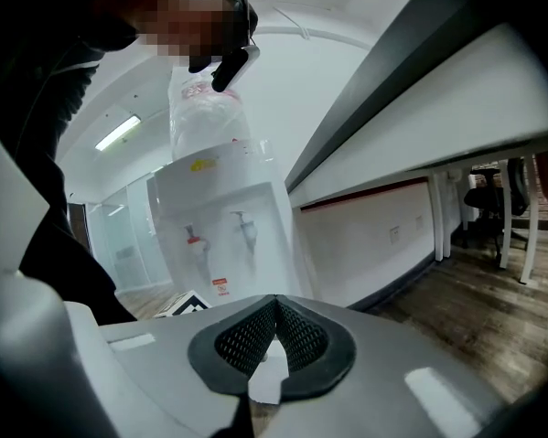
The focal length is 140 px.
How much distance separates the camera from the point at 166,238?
0.808ft

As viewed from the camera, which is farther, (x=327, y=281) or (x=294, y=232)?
(x=327, y=281)

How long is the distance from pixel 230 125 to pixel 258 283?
37.9cm

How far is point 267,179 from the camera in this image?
25.9cm

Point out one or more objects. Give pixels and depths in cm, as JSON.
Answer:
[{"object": "dispenser", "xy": [227, 234], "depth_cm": 26.1}]

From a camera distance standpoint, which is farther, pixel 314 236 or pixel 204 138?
pixel 314 236

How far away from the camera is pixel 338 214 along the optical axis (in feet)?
1.952

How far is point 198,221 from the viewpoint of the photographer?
253mm

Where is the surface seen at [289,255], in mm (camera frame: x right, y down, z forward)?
(31, 73, 270)

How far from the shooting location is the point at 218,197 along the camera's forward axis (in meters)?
0.251

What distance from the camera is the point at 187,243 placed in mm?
254

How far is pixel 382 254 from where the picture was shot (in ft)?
2.123

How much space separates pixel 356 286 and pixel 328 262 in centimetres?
24.3

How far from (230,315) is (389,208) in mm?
881

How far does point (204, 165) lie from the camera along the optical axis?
24.2 centimetres

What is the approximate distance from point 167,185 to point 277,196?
22.3 cm

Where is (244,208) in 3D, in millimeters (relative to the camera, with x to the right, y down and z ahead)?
(-56, -19, 260)
